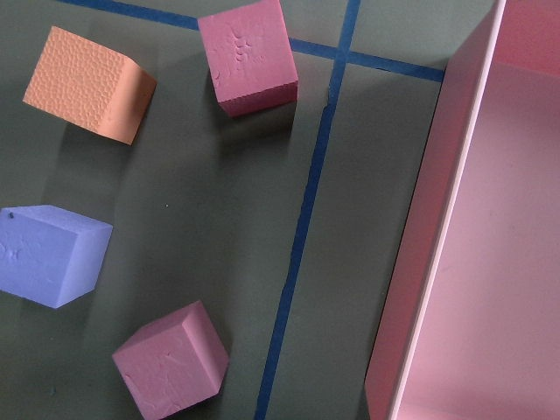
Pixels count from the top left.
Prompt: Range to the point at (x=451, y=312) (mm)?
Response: 345mm

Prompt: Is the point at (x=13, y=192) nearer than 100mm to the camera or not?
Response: no

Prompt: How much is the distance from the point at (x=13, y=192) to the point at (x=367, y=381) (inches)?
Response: 13.7in

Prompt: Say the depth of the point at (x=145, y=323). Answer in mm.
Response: 356mm

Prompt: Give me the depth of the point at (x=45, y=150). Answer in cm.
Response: 35.2cm

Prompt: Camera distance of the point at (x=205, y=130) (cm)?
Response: 34.7cm

